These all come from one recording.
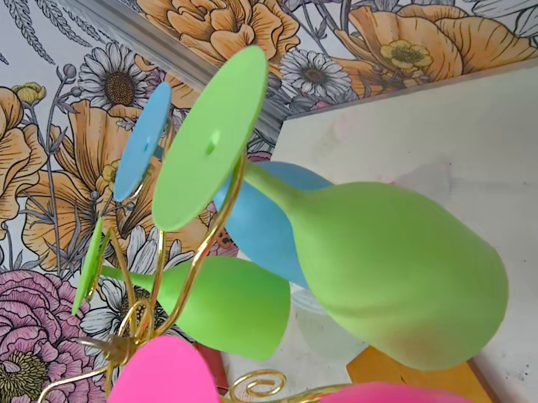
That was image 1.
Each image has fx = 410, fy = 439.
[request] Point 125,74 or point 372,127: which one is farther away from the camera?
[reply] Point 125,74.
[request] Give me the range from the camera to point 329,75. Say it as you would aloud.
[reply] Sixty-six centimetres.
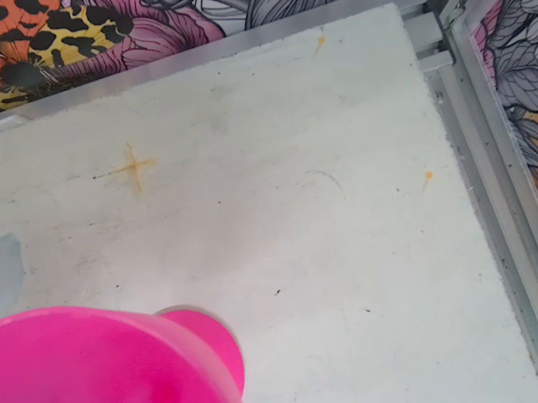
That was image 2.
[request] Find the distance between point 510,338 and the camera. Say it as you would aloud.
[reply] Twenty-five centimetres.
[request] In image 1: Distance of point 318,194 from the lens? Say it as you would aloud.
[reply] Nineteen centimetres.
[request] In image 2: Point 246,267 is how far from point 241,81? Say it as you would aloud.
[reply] Twelve centimetres.
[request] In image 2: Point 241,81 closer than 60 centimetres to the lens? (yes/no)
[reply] Yes.
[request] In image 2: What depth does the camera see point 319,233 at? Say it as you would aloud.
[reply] Twenty-six centimetres.
